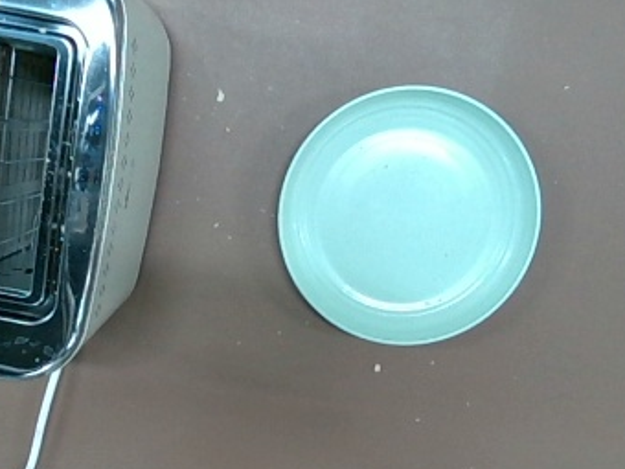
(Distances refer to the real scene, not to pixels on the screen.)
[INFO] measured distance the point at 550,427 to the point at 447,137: 26 centimeters
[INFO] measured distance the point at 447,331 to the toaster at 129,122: 30 centimeters
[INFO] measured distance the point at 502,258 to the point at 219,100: 25 centimeters
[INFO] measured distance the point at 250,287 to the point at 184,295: 5 centimeters
